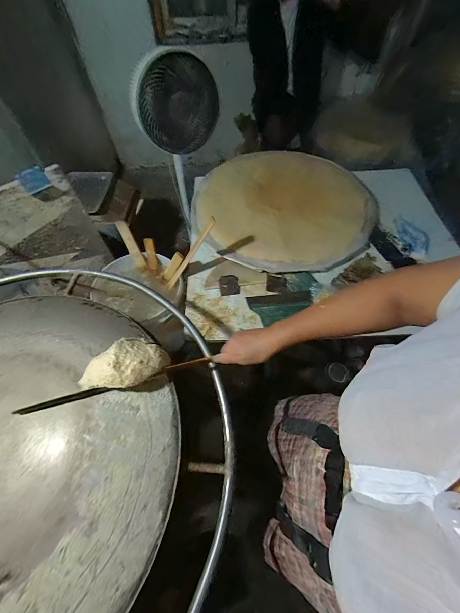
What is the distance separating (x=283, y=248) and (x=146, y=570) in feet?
2.760

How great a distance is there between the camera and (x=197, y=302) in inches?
33.38

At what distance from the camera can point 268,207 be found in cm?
101.6

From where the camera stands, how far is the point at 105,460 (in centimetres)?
45.9

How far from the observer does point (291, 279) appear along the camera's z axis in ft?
2.872

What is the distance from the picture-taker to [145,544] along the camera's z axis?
0.406 m

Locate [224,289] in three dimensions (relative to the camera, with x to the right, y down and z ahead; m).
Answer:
(-0.015, -0.058, 0.865)

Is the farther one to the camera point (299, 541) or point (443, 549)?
point (299, 541)

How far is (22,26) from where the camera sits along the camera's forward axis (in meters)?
1.304

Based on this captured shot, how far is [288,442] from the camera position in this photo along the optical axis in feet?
1.821

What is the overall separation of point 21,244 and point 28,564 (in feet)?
2.565

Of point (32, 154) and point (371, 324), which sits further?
point (32, 154)

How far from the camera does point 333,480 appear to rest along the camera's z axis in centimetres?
34.7

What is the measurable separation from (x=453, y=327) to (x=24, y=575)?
62.5 centimetres

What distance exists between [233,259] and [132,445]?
61.4cm

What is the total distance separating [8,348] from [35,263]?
414 mm

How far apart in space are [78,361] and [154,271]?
491 millimetres

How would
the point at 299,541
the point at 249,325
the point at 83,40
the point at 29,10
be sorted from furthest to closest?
1. the point at 83,40
2. the point at 29,10
3. the point at 249,325
4. the point at 299,541

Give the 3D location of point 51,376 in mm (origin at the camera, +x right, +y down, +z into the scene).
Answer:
(-347, 135, 531)

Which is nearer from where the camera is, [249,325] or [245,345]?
[245,345]

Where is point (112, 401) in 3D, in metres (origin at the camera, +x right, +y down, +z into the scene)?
(-0.217, 0.174, 0.504)

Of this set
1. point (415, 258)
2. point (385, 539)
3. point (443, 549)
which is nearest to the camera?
point (443, 549)

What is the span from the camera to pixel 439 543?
0.178 metres
